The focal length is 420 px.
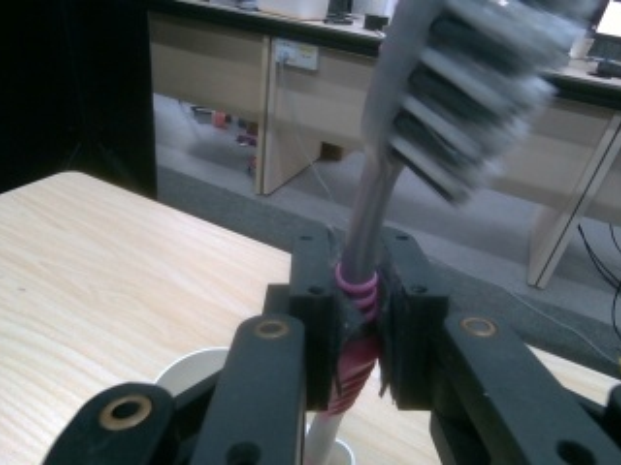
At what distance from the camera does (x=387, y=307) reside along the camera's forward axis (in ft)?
0.279

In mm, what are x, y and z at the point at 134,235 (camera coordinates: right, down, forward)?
(-209, 3, 503)

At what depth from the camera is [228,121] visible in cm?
249.5

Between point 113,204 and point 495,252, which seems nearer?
point 113,204

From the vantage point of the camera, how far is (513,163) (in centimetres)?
138.7

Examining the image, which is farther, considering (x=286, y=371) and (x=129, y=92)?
(x=129, y=92)

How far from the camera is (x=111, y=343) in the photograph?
1.205 feet

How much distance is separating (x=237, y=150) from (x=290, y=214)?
0.676m

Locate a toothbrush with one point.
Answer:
(443, 88)

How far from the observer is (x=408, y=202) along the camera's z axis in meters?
2.006

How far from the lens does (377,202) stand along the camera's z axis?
0.076 meters

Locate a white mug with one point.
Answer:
(193, 372)

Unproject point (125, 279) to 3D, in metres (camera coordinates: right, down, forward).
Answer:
(-0.191, 0.049, 0.436)

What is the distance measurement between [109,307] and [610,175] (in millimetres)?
1434

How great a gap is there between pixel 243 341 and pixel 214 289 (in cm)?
38.7

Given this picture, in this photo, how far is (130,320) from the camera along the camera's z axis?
392mm

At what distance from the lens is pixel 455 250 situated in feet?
5.598

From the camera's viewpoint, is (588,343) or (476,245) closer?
(588,343)

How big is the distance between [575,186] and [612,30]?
0.532 m
